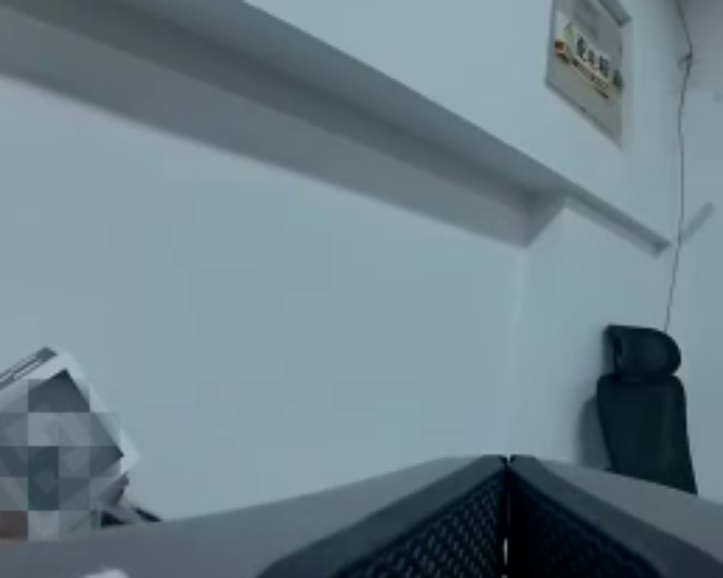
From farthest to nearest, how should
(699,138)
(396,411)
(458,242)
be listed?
(699,138)
(458,242)
(396,411)

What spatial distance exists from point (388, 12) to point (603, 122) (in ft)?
2.52

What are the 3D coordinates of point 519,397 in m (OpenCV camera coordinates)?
(0.383, 0.280, 0.997)

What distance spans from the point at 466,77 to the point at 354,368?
58.3cm

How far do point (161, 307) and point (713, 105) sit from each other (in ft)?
5.96

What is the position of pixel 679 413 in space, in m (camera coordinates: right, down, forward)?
(0.941, 0.419, 1.027)

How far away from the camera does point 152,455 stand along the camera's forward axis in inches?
25.32

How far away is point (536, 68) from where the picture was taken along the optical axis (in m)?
0.81

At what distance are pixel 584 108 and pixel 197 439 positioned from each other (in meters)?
1.16

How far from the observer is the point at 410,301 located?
86.6 centimetres

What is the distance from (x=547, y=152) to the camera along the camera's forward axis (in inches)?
32.62

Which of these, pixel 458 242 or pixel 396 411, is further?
pixel 458 242

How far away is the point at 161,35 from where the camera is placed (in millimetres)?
613

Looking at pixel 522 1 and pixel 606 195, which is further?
pixel 606 195

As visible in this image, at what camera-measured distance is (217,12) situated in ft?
1.83

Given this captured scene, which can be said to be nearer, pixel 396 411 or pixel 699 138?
pixel 396 411

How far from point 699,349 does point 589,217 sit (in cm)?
69.5

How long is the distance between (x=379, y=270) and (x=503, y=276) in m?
0.35

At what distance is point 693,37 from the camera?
118.9 centimetres

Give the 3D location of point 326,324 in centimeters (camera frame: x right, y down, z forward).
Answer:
(-6.3, 6.2, 77.9)

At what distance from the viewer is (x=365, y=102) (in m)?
0.74

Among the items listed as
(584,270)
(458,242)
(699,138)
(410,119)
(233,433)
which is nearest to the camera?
(233,433)

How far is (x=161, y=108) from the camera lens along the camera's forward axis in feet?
2.06
